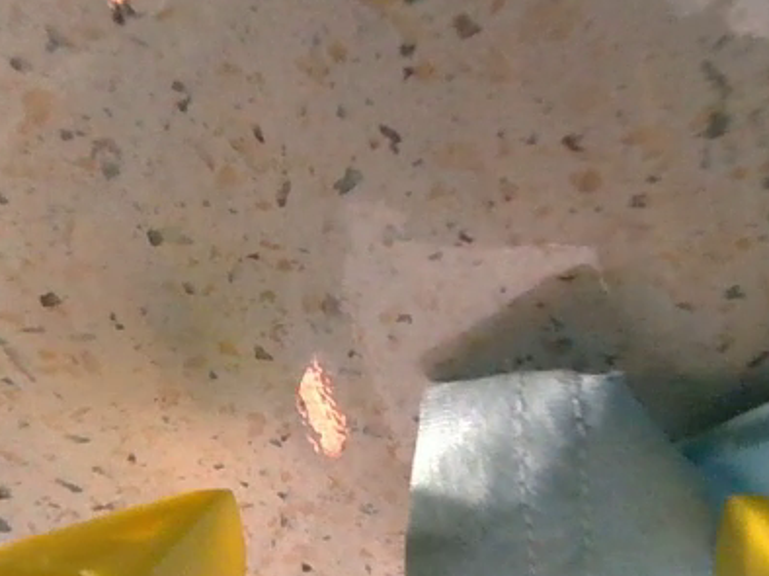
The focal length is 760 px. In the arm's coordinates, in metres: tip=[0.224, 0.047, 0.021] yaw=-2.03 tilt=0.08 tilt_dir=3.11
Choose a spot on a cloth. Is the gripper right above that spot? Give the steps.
Cloth: at (559, 545)
Where the gripper would land: (476, 532)
Error right in the picture ~ 0.010 m
Error up in the picture ~ 0.000 m
Picture right, in the arm's axes = (cos(yaw), sin(yaw)) = (cos(-2.03), sin(-2.03)) = (-0.443, -0.896)
Picture up, in the arm's axes = (-sin(yaw), cos(yaw)) = (0.896, -0.443)
Move = error right * picture right + error up * picture up = 0.010 * (-0.443, -0.896) + 0.000 * (0.896, -0.443) = (-0.004, -0.009) m
New position = tip + move = (0.224, 0.047) + (-0.004, -0.009) = (0.220, 0.038) m
Length of the move = sqrt((-0.004)**2 + (-0.009)**2) = 0.010 m
Lined up (within 0.02 m)? 0.010 < 0.02, so yes
